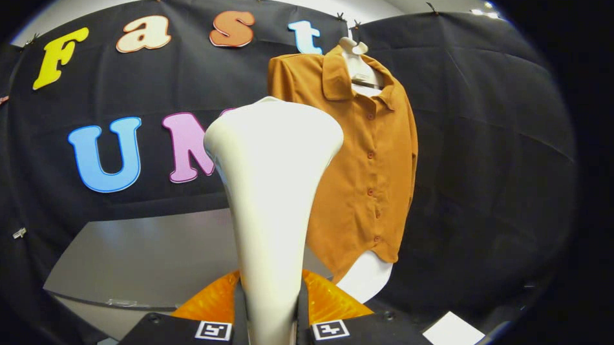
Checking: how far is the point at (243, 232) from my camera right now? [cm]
10.4 centimeters
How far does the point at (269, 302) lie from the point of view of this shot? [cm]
9.6 centimeters
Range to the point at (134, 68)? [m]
0.476 meters
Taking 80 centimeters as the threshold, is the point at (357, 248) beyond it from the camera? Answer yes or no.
no
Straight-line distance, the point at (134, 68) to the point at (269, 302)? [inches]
34.3 inches
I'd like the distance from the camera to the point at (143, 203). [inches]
24.3 inches
